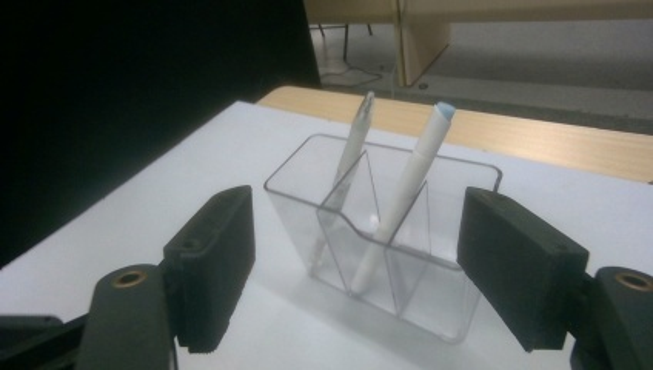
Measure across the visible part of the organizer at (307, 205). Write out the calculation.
Physical span ≈ 11.3 cm
Edge pixels: (360, 300), (389, 147)
Span in the image = √((389 − 360)² + (300 − 147)²) = 156 px
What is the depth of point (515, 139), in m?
0.37
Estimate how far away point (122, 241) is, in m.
0.36
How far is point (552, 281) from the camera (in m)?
0.07
